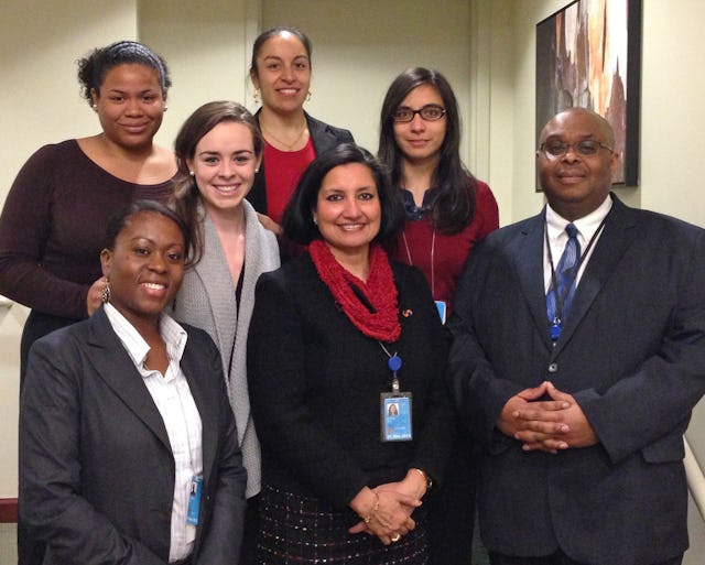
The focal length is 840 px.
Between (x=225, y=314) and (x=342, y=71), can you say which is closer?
(x=225, y=314)

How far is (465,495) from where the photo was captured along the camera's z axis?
240cm

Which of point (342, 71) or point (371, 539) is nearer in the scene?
point (371, 539)

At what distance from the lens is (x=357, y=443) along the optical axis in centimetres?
209

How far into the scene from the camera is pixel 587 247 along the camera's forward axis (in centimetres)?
216

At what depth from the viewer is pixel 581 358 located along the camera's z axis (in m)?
2.04

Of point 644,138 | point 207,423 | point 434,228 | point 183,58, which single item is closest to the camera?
point 207,423

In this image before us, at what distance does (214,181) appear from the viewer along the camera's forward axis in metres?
2.25

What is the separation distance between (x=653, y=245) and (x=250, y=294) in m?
1.05

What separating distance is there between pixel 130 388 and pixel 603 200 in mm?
1282

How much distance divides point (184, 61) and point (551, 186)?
3121 mm

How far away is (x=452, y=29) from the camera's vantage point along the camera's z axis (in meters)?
5.13

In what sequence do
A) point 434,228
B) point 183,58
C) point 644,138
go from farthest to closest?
point 183,58
point 644,138
point 434,228

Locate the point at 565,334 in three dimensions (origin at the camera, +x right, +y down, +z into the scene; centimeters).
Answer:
(52, 13, 205)

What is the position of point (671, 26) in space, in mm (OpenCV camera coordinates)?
(1178, -944, 3090)

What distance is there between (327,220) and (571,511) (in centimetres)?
95

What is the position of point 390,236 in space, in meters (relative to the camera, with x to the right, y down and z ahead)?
(0.11, -0.13, 2.35)

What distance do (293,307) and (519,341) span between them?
1.90 feet

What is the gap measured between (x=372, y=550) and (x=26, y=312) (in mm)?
2734

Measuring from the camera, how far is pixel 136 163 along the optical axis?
2.43 metres

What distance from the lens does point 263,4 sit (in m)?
4.98

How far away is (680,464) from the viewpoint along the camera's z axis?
2.07 metres
